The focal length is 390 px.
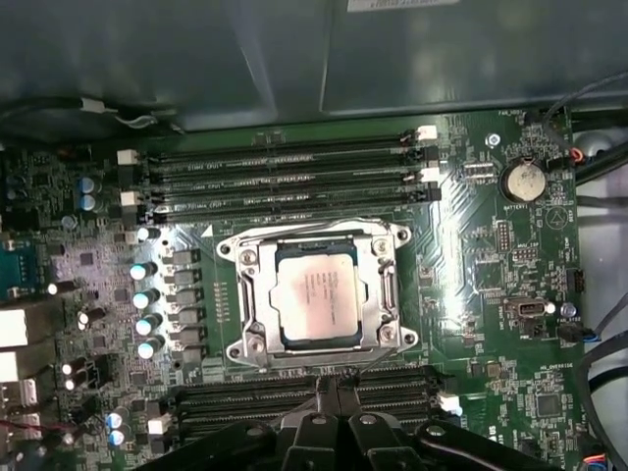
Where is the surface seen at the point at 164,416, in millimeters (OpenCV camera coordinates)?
(-75, 89, 196)

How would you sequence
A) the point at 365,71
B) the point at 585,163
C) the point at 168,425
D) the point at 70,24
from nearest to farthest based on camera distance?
1. the point at 70,24
2. the point at 365,71
3. the point at 168,425
4. the point at 585,163

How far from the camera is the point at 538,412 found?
0.214 m

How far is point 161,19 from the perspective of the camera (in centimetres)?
10.7

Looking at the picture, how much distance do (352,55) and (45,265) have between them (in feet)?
0.627

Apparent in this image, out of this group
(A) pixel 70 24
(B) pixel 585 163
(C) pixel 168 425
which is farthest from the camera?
(B) pixel 585 163

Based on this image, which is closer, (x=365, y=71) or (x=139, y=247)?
(x=365, y=71)

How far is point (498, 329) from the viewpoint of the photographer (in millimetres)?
212

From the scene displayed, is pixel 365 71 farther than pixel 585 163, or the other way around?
pixel 585 163

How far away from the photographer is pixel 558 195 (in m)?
0.210

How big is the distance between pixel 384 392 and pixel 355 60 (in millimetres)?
163

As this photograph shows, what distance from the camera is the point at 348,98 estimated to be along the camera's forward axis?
0.589ft

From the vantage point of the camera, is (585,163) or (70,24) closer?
(70,24)

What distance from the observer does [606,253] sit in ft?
0.741

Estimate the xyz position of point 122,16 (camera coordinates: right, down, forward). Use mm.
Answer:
(-52, -61, 104)

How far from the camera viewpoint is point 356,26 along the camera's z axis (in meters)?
0.116

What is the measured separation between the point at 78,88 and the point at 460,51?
14.4 centimetres

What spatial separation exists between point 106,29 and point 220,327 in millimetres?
147

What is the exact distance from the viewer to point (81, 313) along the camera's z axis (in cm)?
19.8

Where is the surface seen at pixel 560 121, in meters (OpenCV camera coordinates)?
(0.134, -0.065, 0.208)

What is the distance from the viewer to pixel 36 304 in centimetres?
19.0

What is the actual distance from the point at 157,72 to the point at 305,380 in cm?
16.2

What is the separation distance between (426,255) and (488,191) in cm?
4.8
